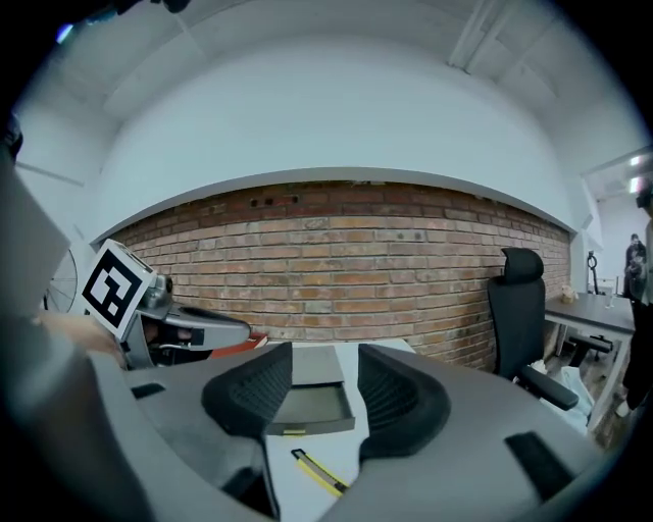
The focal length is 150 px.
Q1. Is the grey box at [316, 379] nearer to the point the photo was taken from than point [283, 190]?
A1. yes

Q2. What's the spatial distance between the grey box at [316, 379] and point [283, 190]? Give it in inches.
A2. 27.5 inches

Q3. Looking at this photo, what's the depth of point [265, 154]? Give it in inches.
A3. 19.2 inches

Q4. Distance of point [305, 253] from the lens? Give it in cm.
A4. 61.9 centimetres

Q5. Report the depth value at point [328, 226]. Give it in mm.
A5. 617 millimetres

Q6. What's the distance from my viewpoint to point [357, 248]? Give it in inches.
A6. 24.1 inches

